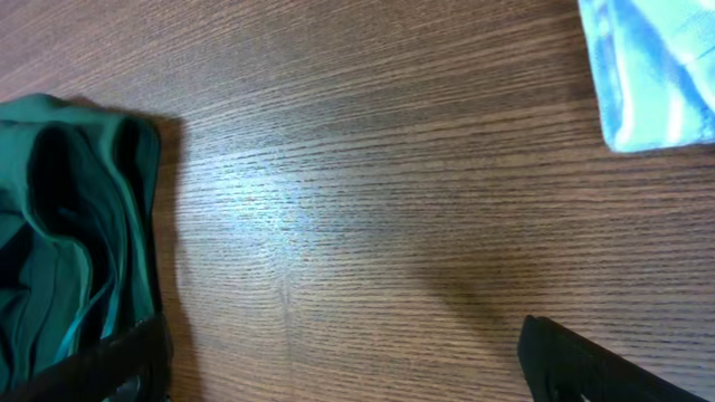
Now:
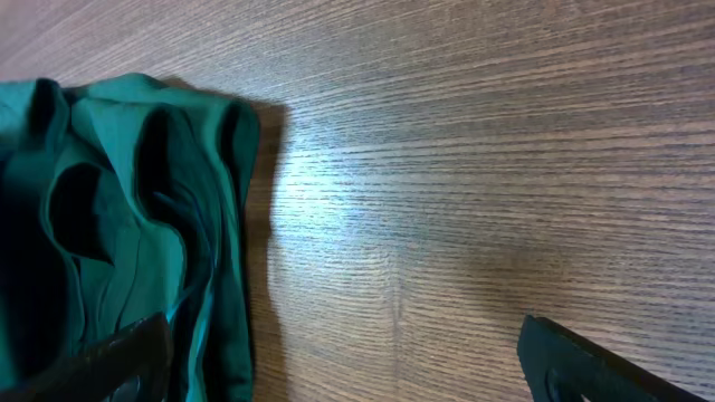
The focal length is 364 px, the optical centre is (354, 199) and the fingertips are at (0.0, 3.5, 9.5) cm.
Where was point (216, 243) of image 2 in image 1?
[120, 252]
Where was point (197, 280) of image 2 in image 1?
[104, 288]
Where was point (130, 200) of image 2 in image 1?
[28, 217]
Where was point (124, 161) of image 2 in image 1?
[21, 179]
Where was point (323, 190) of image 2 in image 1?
[218, 194]
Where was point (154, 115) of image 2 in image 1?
[46, 133]
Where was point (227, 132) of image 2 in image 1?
[128, 146]
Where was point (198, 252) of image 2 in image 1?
[107, 261]
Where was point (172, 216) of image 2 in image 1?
[76, 229]
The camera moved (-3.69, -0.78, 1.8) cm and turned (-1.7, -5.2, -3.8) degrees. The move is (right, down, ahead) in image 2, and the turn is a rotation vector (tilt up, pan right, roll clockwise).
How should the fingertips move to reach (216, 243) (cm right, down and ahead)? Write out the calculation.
In image 1: (120, 252)
Lens distortion: small
Corrected for the turn = (120, 252) rotated by (1.7, 5.2, 3.8) degrees = (162, 225)
Disparity in x = 162 - 216 = -54 px
Pixels from centre = 162 - 354 = -192 px
Depth = (focal length · move right - pixels from centre · move ahead) / disparity = (364 · (-3.69) - (-192) · 1.8) / (-54) = (-1343.16 - (-345.6)) / (-54) = -997.56 / (-54) = 18.5 cm
Right of the camera = (x - centre x) · depth / focal length = (216 - 354) · 18.5 / 364 = -7.0 cm
Down from the camera = (y - centre y) · depth / focal length = (243 - 199) · 18.5 / 364 = 2.2 cm
From the fingertips = (right, down, depth) - fingertips = (-7.0, 2.2, 18.5) - (0.0, 3.5, 9.5) = (-7.0, -1.3, 9.0) cm
Between the fingers? no
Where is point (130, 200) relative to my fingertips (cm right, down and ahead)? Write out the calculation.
In image 1: (28, 217)
Lens distortion: small
Corrected for the turn = (28, 217) rotated by (1.7, 5.2, 3.8) degrees = (83, 186)
Disparity in x = 83 - 130 = -47 px
Pixels from centre = 83 - 354 = -271 px
Depth = (focal length · move right - pixels from centre · move ahead) / disparity = (364 · (-3.69) - (-271) · 1.8) / (-47) = (-1343.16 - (-487.8)) / (-47) = -855.36 / (-47) = 18.2 cm
Right of the camera ≈ -11.4 cm
Down from the camera ≈ 0.0 cm
From the fingertips = (right, down, depth) - fingertips = (-11.4, 0.0, 18.2) - (0.0, 3.5, 9.5) = (-11.4, -3.5, 8.7) cm
Between the fingers? no
